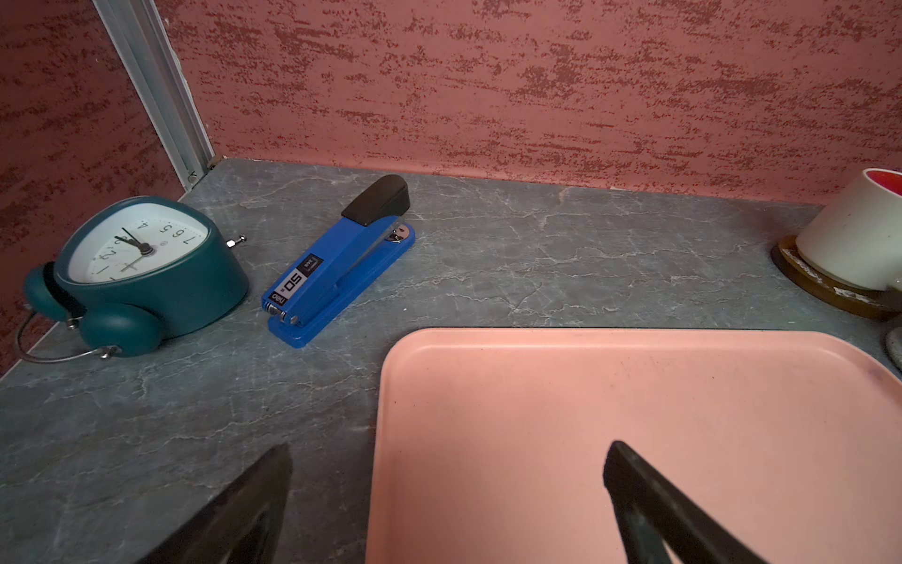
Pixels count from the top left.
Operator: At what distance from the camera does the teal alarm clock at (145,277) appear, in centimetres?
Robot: 18.4
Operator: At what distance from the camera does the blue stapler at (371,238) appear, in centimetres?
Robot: 25.4
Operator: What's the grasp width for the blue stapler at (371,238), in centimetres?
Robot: 5.2
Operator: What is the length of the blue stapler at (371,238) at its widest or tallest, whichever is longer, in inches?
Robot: 5.8
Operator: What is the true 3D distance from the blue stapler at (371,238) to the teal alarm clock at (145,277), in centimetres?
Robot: 13.7
